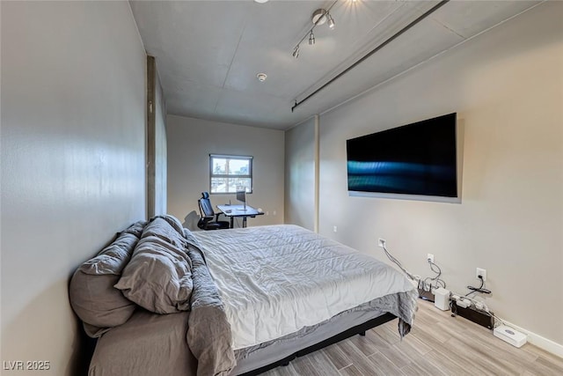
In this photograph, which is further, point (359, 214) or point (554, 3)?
point (359, 214)

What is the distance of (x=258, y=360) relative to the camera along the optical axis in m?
1.29

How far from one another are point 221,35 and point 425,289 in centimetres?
368

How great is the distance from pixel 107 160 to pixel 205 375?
1312 millimetres

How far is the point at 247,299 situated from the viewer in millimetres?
1275

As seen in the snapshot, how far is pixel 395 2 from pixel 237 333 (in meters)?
2.66

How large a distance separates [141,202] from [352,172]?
10.0 feet

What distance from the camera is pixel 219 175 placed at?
562 cm

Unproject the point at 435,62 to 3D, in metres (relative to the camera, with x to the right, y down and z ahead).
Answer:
(1.79, -1.46, 2.52)

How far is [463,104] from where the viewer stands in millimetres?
2295

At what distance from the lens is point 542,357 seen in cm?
169

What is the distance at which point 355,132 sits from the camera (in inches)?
144

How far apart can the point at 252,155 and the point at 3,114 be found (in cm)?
532

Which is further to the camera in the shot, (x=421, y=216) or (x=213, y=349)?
(x=421, y=216)

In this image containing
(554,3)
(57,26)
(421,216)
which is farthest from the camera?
(421,216)

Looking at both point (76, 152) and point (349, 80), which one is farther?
point (349, 80)

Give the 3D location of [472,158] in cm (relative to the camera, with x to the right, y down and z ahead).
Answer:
(197, -31, 222)

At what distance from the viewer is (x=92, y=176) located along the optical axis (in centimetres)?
114

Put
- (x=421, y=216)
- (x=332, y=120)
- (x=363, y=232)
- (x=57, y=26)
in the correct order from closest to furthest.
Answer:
1. (x=57, y=26)
2. (x=421, y=216)
3. (x=363, y=232)
4. (x=332, y=120)

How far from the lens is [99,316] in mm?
938

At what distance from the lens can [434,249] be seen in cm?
257

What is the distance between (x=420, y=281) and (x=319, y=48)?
303 cm

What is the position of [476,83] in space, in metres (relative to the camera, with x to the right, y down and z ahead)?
(1.98, -1.06, 2.19)
